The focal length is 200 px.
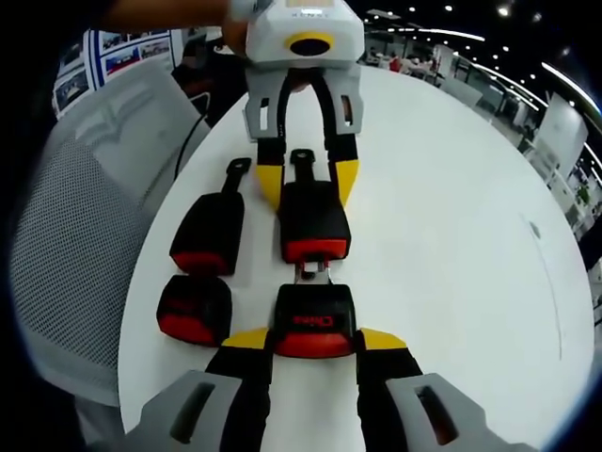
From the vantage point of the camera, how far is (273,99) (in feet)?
0.43

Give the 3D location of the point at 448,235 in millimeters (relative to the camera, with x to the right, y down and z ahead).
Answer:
(155, 3, 180)

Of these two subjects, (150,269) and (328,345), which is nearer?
(328,345)

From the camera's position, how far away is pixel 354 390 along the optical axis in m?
0.10

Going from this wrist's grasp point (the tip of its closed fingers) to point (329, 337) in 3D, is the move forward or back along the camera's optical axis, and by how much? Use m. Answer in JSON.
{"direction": "back", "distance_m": 0.026}

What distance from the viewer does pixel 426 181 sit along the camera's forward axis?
0.763 feet

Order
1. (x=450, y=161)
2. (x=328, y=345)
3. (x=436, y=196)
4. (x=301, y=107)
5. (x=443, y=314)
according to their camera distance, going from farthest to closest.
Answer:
(x=301, y=107)
(x=450, y=161)
(x=436, y=196)
(x=443, y=314)
(x=328, y=345)

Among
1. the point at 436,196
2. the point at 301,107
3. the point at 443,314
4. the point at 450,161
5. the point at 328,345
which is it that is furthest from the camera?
the point at 301,107

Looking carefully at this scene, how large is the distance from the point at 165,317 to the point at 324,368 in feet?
0.37

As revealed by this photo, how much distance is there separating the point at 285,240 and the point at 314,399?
0.384 feet

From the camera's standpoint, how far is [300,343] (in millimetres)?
99

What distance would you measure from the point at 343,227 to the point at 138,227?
251mm

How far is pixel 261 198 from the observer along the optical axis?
0.665 ft

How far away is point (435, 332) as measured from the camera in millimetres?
124

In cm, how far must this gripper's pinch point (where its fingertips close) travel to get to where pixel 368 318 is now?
4.3

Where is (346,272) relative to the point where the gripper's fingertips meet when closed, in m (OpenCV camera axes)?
(0.028, -0.030, 0.031)

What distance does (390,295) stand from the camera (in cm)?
14.5

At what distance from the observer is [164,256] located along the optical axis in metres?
0.16

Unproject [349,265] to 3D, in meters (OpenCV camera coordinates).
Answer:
(0.035, 0.027, 0.161)

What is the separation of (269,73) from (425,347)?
245 millimetres

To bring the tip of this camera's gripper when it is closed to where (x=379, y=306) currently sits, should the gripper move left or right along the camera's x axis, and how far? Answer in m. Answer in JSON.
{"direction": "right", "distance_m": 0.052}

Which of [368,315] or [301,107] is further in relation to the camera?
[301,107]

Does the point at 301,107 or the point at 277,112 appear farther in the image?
the point at 301,107

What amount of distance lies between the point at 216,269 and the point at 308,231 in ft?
0.25

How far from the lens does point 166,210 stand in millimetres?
192

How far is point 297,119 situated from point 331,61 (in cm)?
24.0

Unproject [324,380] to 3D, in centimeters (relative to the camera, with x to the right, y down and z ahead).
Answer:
(1.2, 10.1, 10.8)
